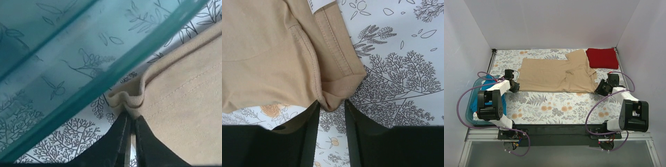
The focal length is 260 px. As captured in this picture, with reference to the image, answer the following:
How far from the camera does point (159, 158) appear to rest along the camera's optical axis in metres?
0.082

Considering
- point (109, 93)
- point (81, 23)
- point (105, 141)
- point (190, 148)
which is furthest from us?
point (190, 148)

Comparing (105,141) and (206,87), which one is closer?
(105,141)

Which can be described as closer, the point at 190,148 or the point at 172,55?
the point at 172,55

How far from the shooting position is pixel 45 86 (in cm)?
13.5

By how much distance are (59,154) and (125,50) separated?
0.245ft

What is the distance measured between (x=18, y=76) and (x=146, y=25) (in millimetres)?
68

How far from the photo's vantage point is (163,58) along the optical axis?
14.0 centimetres

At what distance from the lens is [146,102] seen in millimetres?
149

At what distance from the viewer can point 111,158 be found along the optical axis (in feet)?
0.271

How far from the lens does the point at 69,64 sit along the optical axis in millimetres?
132

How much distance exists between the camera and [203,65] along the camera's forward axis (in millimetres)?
146

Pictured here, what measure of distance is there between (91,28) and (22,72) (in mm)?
40

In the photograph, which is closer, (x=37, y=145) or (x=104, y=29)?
(x=104, y=29)

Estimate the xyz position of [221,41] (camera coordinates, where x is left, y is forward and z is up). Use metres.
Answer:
(-0.063, 0.142, 0.024)

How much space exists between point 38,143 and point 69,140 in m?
0.017

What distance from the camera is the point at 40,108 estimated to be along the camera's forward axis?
140 millimetres

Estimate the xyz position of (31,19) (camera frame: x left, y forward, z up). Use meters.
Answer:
(0.035, 0.119, 0.029)

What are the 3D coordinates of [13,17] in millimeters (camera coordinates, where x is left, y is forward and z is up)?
(43, 117, 29)

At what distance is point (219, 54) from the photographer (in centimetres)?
14.5

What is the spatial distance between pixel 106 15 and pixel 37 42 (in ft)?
0.115

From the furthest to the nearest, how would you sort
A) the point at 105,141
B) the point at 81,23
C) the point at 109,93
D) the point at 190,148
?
the point at 190,148, the point at 109,93, the point at 81,23, the point at 105,141

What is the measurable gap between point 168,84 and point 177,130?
0.036 m
